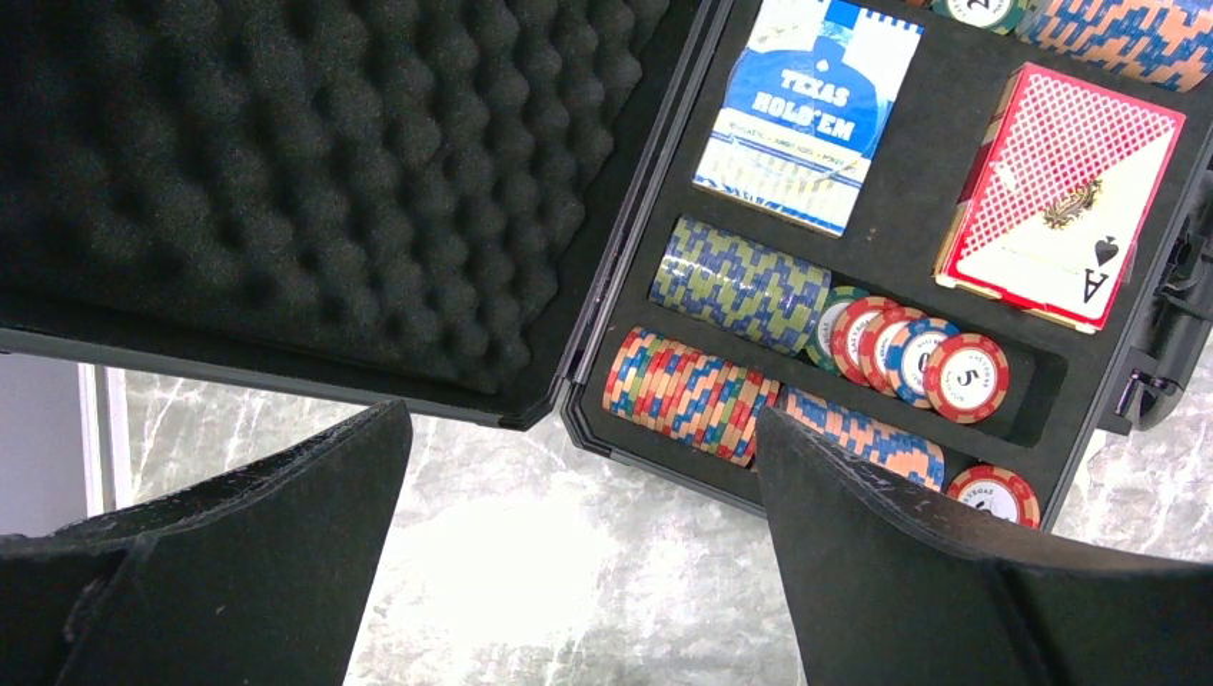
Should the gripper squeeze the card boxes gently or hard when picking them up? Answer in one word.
Gently

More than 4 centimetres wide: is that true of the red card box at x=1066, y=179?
yes

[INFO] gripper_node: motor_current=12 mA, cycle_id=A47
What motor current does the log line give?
12 mA

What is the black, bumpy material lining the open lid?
Egg-crate style foam

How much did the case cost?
Can't tell from the photo

